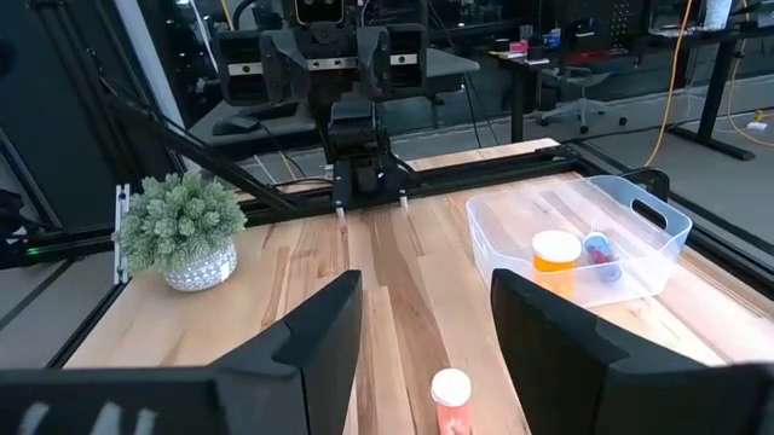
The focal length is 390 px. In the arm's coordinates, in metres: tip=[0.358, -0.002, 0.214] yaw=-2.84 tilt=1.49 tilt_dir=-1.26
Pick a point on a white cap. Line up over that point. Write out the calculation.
White cap: pixel (450, 390)
Spot straight below the gripper: below the image
Offset right in the image ≈ 0.005 m
Offset up in the image ≈ 0.095 m
Image right, in the arm's axes = (cos(yaw), sin(yaw)) = (cos(-2.84), sin(-2.84)) = (-0.955, -0.297)
Image up, in the arm's axes = (-sin(yaw), cos(yaw)) = (0.297, -0.955)
Move = offset right × image right + offset up × image up = 0.005 × (-0.955, -0.297) + 0.095 × (0.297, -0.955) = (0.023, -0.092) m
Goal = tip + move = (0.358, -0.002) + (0.023, -0.092) = (0.381, -0.094) m
Distance to move = √(0.023² + (-0.092)²) = 0.095 m
Lined up before moving (within 0.02 m)? 0.095 ≥ 0.02, so no
